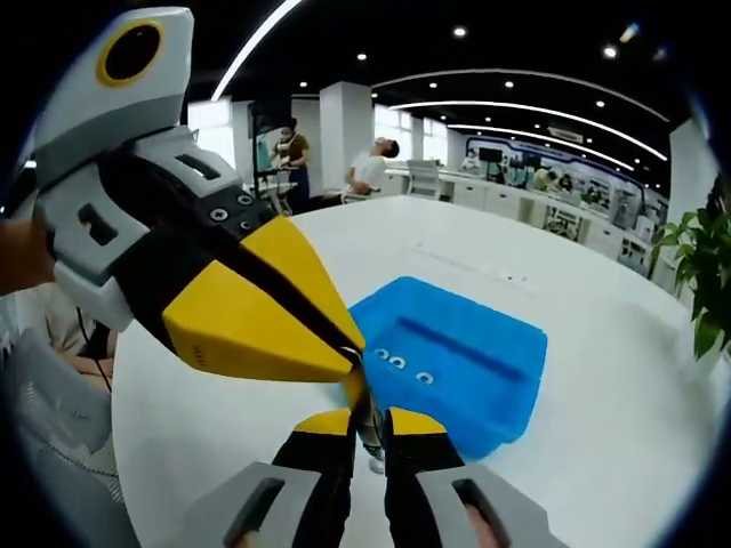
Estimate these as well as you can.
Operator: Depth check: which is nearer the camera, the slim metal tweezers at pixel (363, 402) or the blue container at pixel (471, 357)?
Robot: It's the slim metal tweezers.
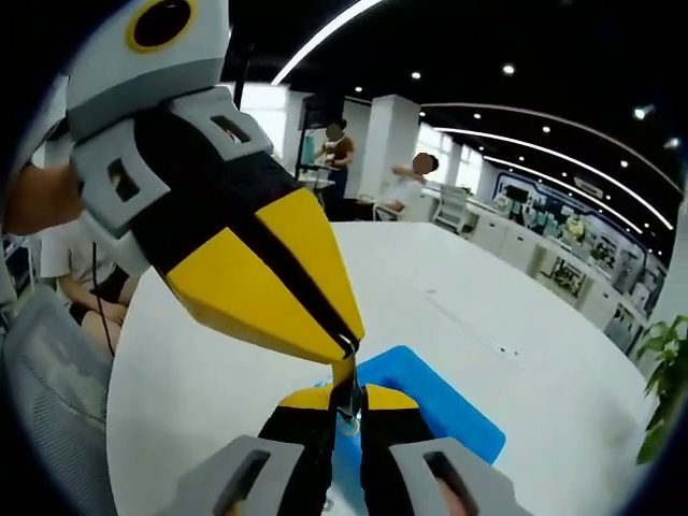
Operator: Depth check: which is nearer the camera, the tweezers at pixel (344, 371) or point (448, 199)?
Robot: It's the tweezers at pixel (344, 371).
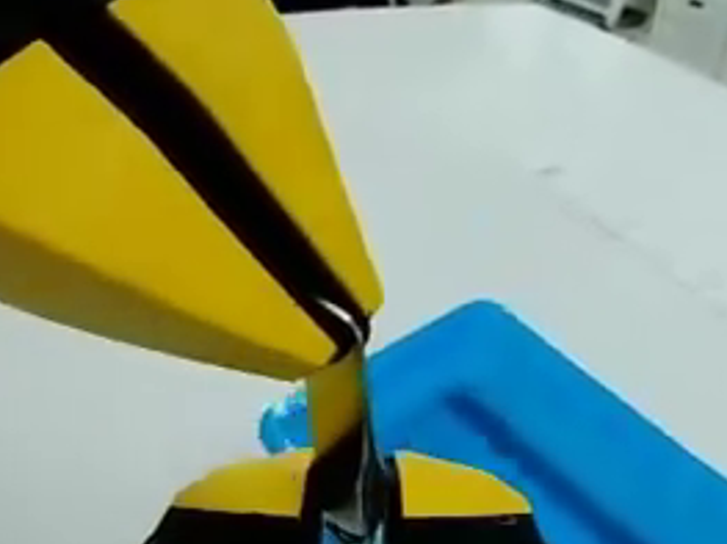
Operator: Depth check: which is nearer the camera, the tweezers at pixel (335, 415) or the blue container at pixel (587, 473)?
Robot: It's the tweezers.
